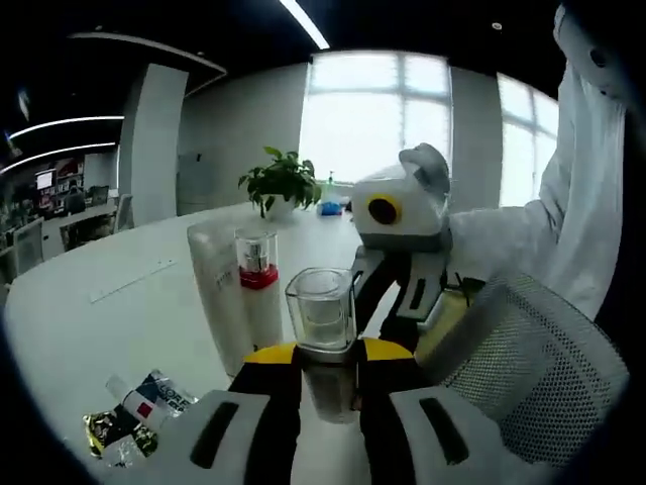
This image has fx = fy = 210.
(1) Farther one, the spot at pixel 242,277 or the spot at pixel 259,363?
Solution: The spot at pixel 242,277
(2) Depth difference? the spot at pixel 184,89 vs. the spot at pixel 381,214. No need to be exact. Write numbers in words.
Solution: Seventy-one inches
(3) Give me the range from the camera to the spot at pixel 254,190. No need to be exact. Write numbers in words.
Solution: Thirty-eight inches
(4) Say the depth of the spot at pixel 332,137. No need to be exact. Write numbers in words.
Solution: Ninety inches
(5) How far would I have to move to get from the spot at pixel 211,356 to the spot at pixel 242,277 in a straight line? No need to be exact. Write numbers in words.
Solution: Six inches
